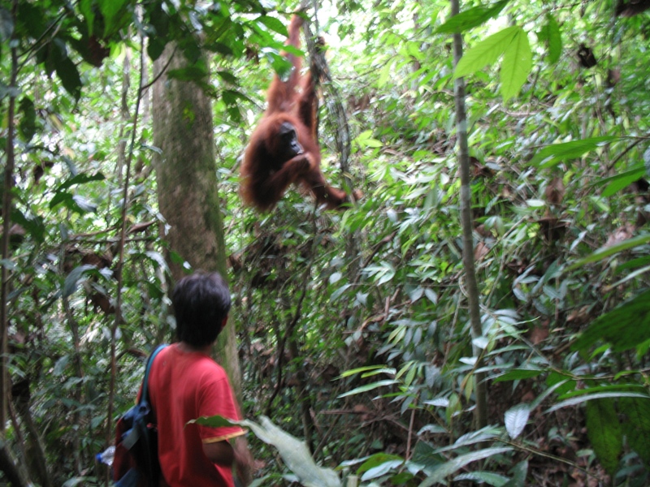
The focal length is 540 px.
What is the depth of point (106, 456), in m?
1.70
